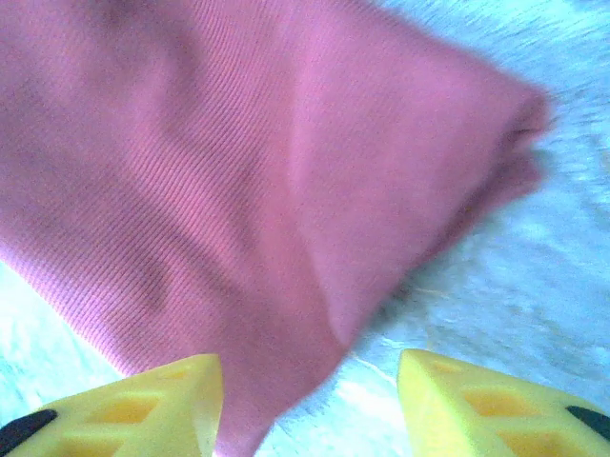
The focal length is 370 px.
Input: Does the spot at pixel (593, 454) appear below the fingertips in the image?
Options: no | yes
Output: yes
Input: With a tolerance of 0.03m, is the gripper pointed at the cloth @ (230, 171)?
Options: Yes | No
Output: No
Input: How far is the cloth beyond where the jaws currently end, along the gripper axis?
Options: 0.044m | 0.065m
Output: 0.065m
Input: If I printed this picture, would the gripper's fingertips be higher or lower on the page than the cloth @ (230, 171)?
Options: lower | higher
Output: lower
